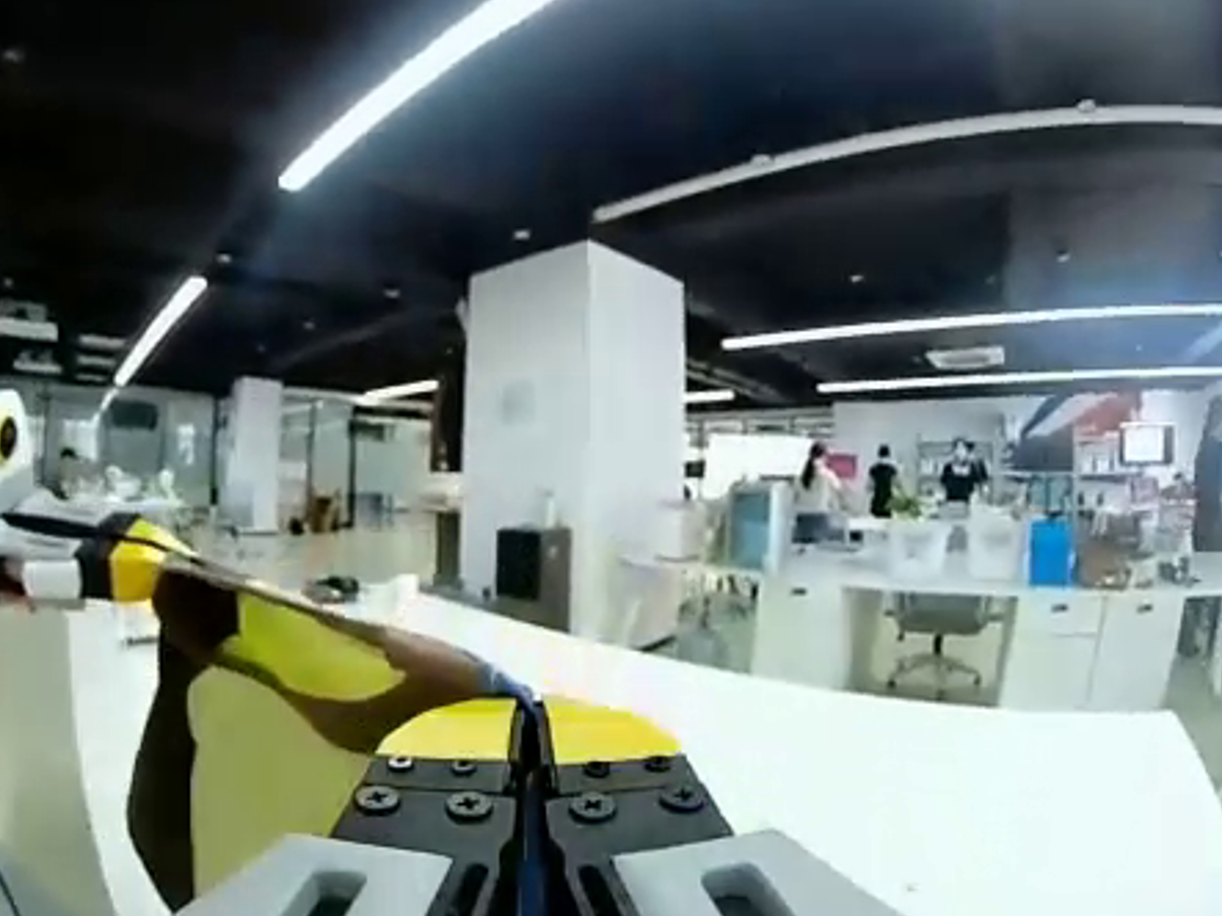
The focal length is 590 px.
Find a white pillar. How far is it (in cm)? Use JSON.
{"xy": [577, 329], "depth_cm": 326.3}
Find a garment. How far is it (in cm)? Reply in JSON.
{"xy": [884, 470], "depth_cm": 573.8}
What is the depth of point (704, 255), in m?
3.756
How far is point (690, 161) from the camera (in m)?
2.749
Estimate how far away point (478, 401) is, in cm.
378.7
